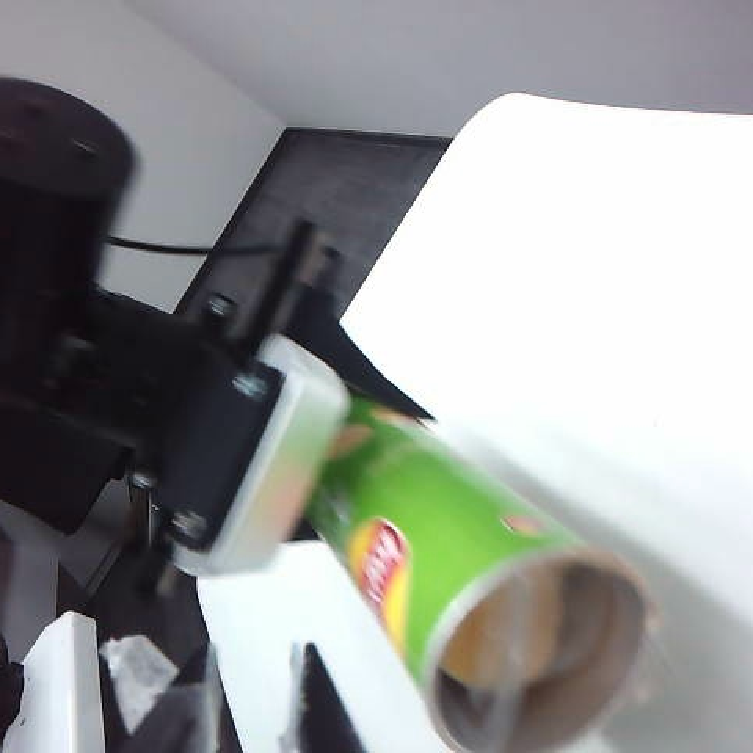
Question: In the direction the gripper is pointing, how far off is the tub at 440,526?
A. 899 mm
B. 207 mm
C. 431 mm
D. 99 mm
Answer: D. 99 mm

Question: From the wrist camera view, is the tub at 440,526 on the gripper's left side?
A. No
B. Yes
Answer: A. No

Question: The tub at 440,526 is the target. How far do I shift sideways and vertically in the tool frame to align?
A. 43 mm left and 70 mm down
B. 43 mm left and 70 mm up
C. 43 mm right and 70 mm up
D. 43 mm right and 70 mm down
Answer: D. 43 mm right and 70 mm down

